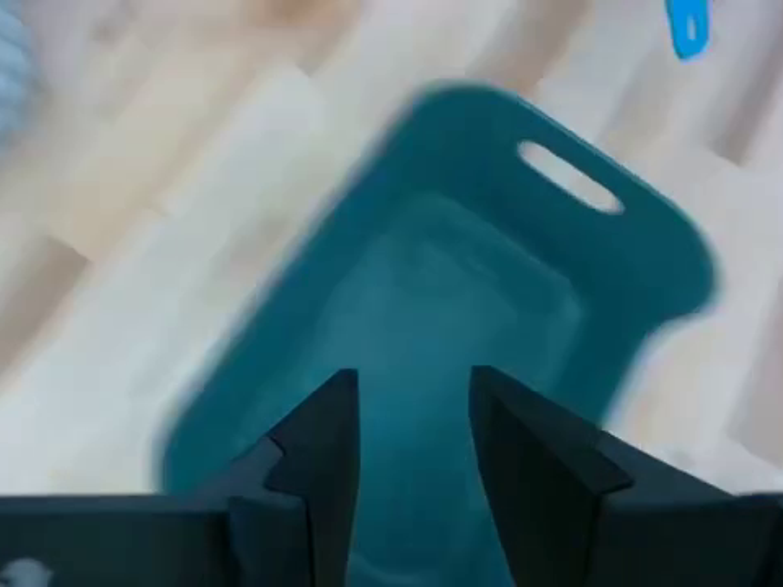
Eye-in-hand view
How far forward is the basket at [491, 294], measured from the fingertips along where the gripper points?
Around 7 inches
Relative to my gripper, is the basket at [491, 294] on the left or the right?
Right
